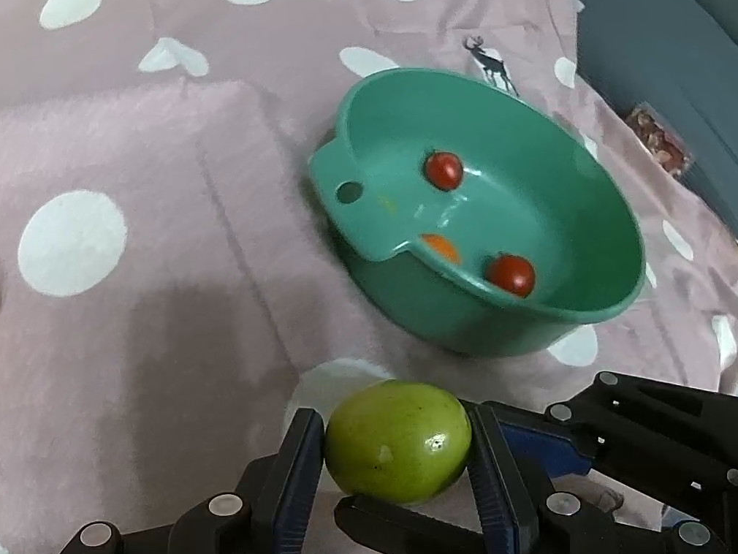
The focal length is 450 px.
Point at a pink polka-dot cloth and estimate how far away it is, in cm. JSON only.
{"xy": [123, 22], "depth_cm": 30.6}
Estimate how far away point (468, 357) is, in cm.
25.6
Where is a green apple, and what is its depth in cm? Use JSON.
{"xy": [396, 439], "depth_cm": 10.0}
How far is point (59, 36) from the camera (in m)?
0.273
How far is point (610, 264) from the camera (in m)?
0.278
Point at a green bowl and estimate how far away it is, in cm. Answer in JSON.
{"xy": [590, 212], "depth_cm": 30.8}
